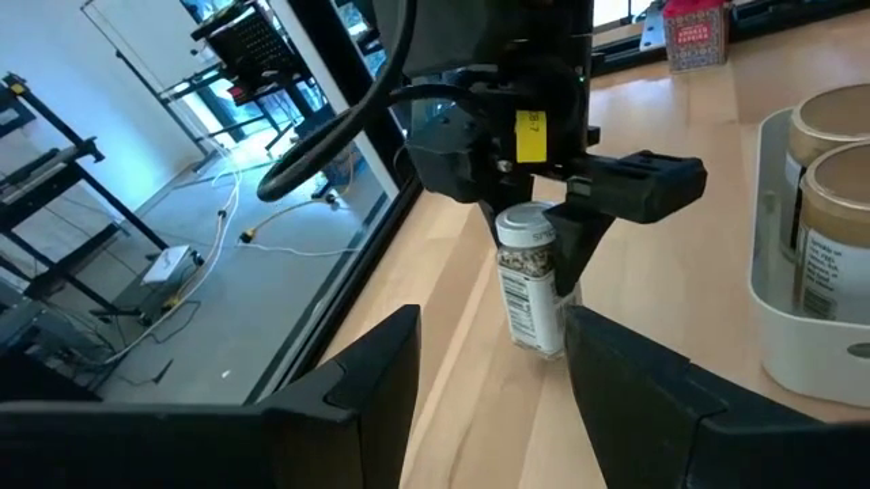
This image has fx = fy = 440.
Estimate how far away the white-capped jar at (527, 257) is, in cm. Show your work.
True size ≈ 10.9 cm
Endpoints: (520, 204), (541, 352)
Apparent size = √((541 − 520)² + (352 − 204)²) = 149 px
Depth = focal length × true size ÷ apparent size = 440 × 10.9 ÷ 149 = 32.2 cm
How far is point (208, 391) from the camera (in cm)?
203.2
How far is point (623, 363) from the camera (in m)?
0.075
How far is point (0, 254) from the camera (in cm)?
296.8
